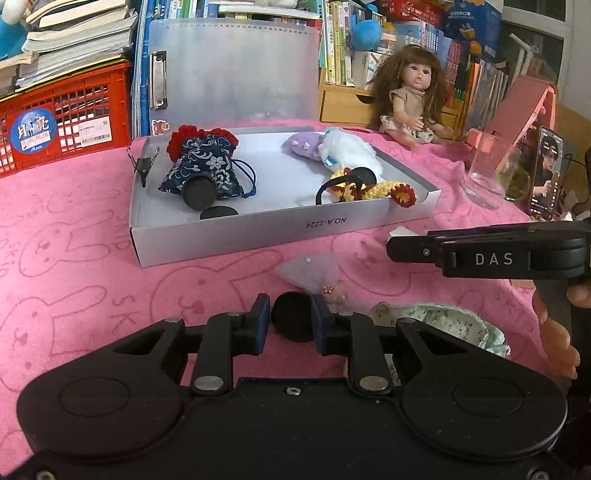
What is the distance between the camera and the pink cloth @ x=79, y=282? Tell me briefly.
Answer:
Depth: 16.3 cm.
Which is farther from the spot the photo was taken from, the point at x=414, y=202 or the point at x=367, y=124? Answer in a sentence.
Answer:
The farther one is the point at x=367, y=124.
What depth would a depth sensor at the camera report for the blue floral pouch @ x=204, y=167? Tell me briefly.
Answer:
26.2 cm or so.
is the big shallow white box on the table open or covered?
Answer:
open, no lid on
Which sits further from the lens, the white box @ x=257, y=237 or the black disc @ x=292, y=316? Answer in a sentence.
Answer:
The white box is the farther one.
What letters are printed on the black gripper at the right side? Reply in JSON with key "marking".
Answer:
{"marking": "DAS"}
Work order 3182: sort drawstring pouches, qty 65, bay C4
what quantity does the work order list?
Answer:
The work order lists a quantity of 65 pouches.
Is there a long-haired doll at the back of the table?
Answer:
yes, there is
